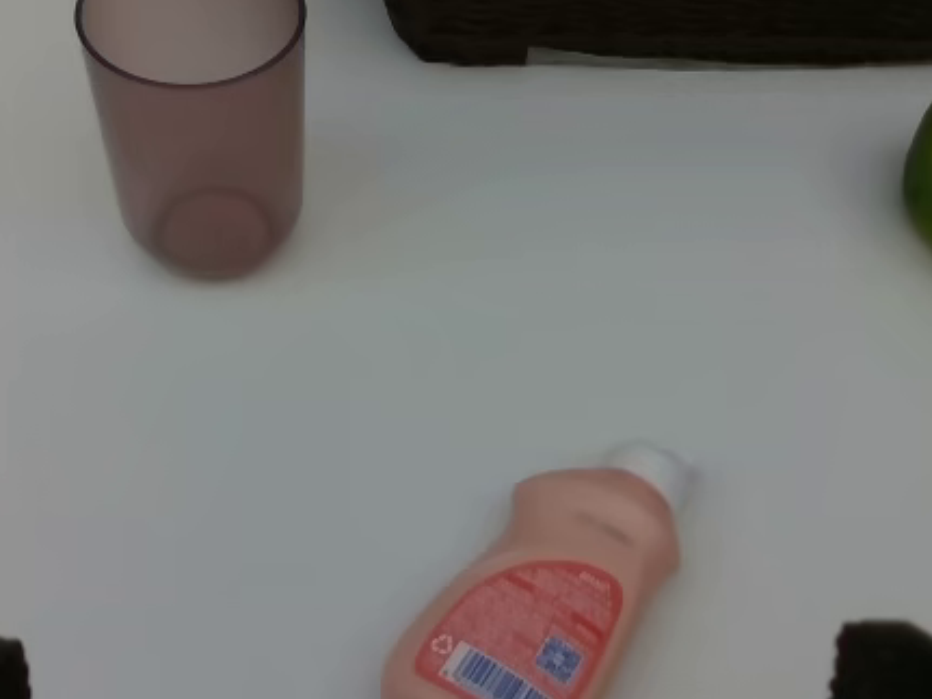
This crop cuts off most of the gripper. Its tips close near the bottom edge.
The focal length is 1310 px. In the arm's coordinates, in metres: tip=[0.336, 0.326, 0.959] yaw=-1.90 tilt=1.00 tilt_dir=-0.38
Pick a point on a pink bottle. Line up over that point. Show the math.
Pink bottle: pixel (537, 624)
Spot straight below the gripper: below the picture
Error right in the picture ≈ 0.055 m
Error up in the picture ≈ 0.096 m
Picture right, in the arm's axes = (cos(yaw), sin(yaw)) = (cos(-1.90), sin(-1.90)) = (-0.323, -0.946)
Picture up, in the arm's axes = (-sin(yaw), cos(yaw)) = (0.946, -0.323)
Move = error right × picture right + error up × picture up = 0.055 × (-0.323, -0.946) + 0.096 × (0.946, -0.323) = (0.073, -0.083) m
New position = tip + move = (0.336, 0.326) + (0.073, -0.083) = (0.409, 0.243) m
Length of the move = √(0.073² + (-0.083)²) = 0.111 m
Already lined up (within 0.02 m)? 0.111 ≥ 0.02, so no
